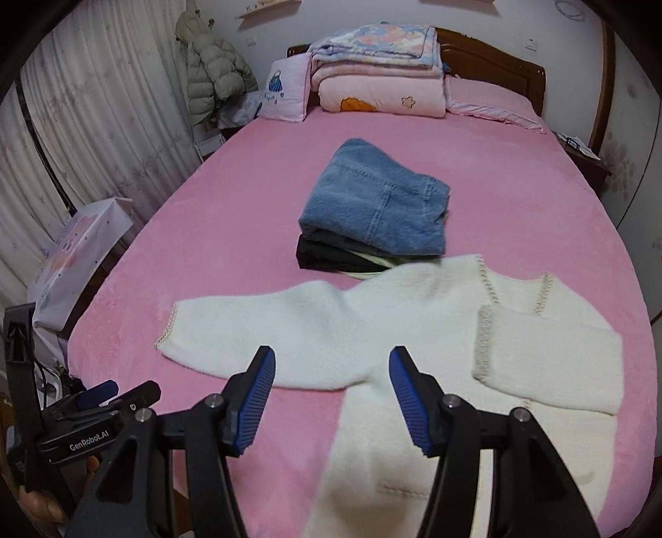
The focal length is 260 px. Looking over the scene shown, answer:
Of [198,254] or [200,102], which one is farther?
[200,102]

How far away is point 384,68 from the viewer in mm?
824

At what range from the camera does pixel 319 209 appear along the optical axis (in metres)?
0.432

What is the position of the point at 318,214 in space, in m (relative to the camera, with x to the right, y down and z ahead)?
(-0.023, -0.119, 0.429)

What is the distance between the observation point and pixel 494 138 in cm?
81.2

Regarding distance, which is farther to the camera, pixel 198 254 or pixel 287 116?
pixel 287 116

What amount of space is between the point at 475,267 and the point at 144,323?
735 mm

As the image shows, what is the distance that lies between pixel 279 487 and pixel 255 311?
1.026 feet

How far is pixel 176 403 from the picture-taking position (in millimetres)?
363

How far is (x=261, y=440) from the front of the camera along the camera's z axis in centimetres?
31.8

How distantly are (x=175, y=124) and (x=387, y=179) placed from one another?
1840 mm

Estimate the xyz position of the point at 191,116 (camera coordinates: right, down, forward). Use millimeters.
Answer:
(-995, -1177, 1295)

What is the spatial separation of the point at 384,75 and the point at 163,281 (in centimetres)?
121.0

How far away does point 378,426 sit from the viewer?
0.306 m

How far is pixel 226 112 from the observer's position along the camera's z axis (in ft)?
4.741

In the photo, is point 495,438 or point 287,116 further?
point 287,116

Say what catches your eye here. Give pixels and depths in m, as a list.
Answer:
- pink bed cover (248, 186): 0.742 m
- fluffy white sweater (397, 330): 0.381 m
- folded black garment (322, 256): 0.472 m

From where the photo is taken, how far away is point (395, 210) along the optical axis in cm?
48.5
